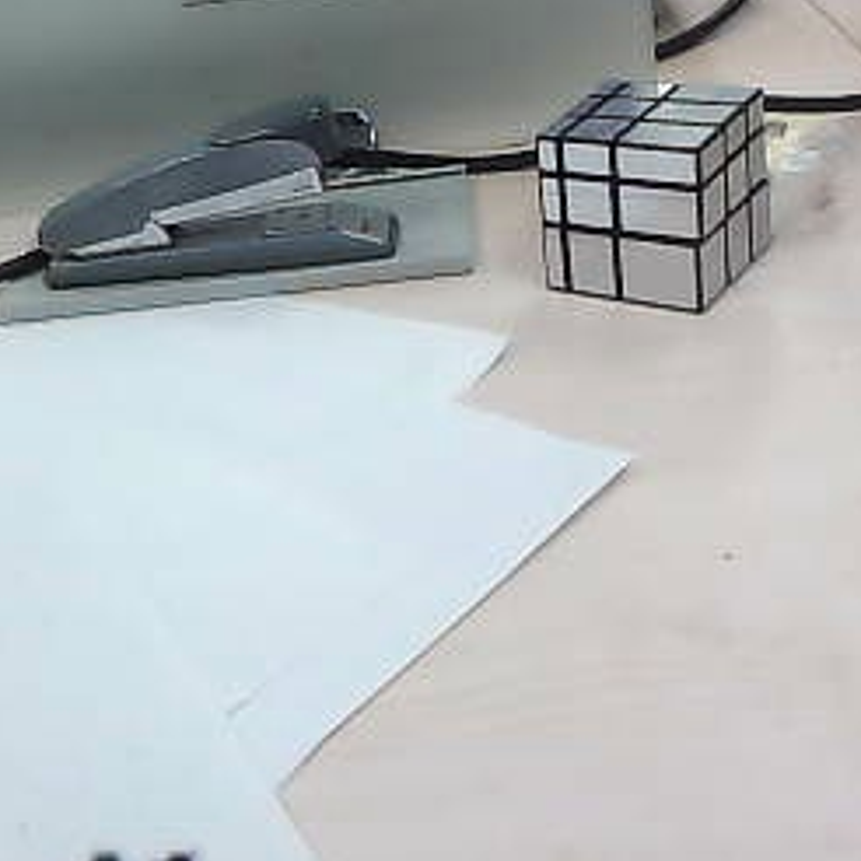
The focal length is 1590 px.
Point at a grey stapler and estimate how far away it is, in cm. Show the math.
Position in the image: (239, 201)
Edges: (209, 137), (222, 270)
Span in pixels = sqrt((222 - 209)**2 + (270 - 137)**2) = 134 px
True span ~ 5.0 cm
Distance from the camera = focal length * true span / span in pixels = 1590 * 5.0 / 134 = 59.3 cm
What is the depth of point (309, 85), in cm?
66.5
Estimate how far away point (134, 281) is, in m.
0.598
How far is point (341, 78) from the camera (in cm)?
66.3
